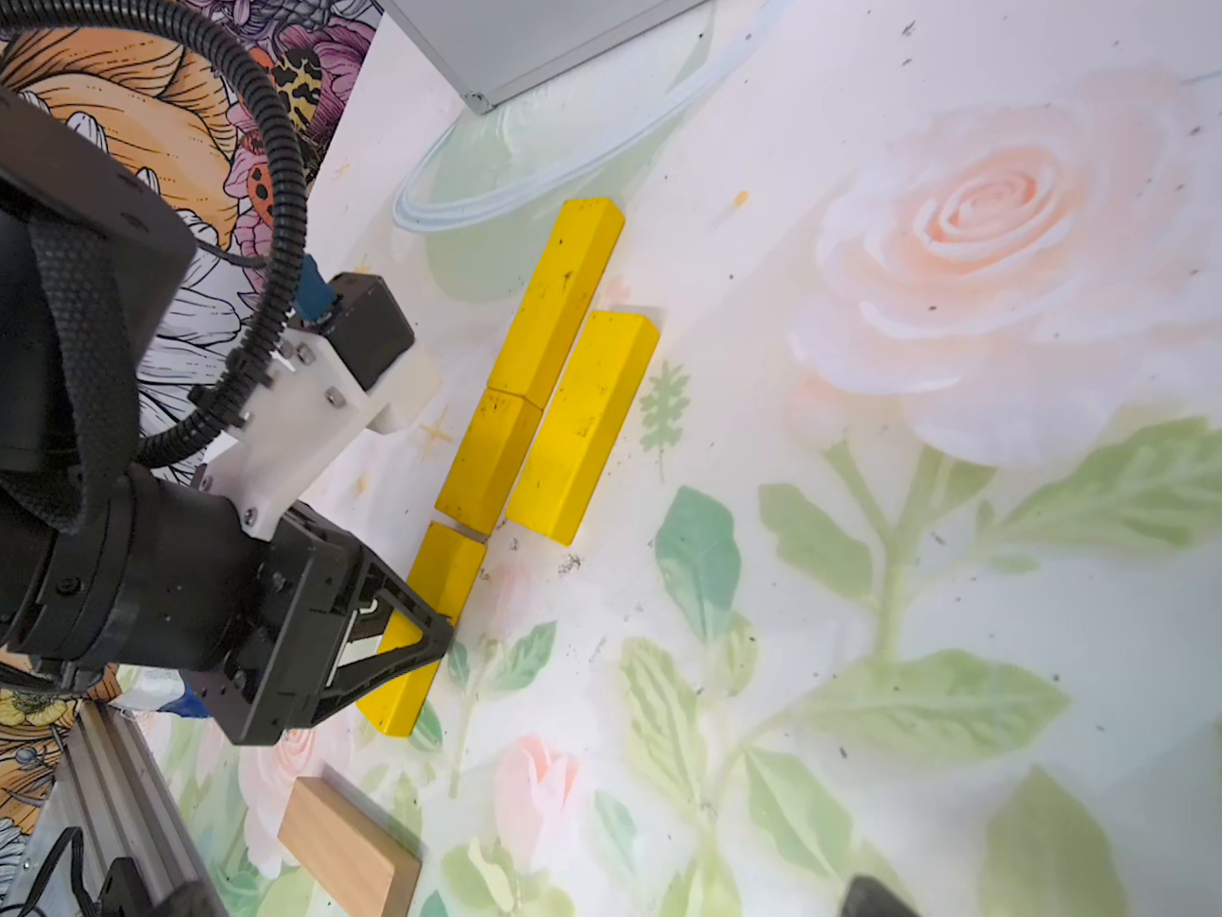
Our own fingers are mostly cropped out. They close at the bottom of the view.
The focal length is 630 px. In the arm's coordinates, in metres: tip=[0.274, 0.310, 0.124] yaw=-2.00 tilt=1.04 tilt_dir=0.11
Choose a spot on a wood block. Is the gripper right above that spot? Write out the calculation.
Wood block: at (343, 848)
Going straight down, the gripper lands at: (804, 859)
Error right in the image ≈ -0.196 m
Error up in the image ≈ -0.005 m
Image right, in the arm's axes = (cos(yaw), sin(yaw)) = (cos(-2.00), sin(-2.00)) = (-0.416, -0.909)
Image up, in the arm's axes = (-sin(yaw), cos(yaw)) = (0.909, -0.416)
Move = error right × image right + error up × image up = -0.196 × (-0.416, -0.909) + (-0.005) × (0.909, -0.416) = (0.077, 0.180) m
New position = tip + move = (0.274, 0.310) + (0.077, 0.180) = (0.351, 0.490) m
Distance to move = √(0.077² + 0.180²) = 0.196 m
Lined up (within 0.02 m)? 0.196 ≥ 0.02, so no
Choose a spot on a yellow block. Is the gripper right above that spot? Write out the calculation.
Yellow block: at (613, 352)
Going straight down, the gripper lands at: (804, 859)
Error right in the image ≈ -0.045 m
Error up in the image ≈ 0.172 m
Image right, in the arm's axes = (cos(yaw), sin(yaw)) = (cos(-2.00), sin(-2.00)) = (-0.416, -0.909)
Image up, in the arm's axes = (-sin(yaw), cos(yaw)) = (0.909, -0.416)
Move = error right × image right + error up × image up = -0.045 × (-0.416, -0.909) + 0.172 × (0.909, -0.416) = (0.175, -0.031) m
New position = tip + move = (0.274, 0.310) + (0.175, -0.031) = (0.449, 0.279) m
Distance to move = √(0.175² + (-0.031)²) = 0.178 m
Lined up (within 0.02 m)? 0.178 ≥ 0.02, so no
